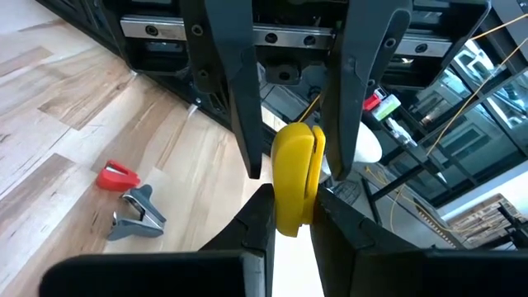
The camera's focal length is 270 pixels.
The grey stapler remover or the small yellow stapler, which one's closer?
Answer: small yellow stapler
Can you estimate how wide the small yellow stapler actually is in centimeters? Leave out the unit.
Answer: 1.6
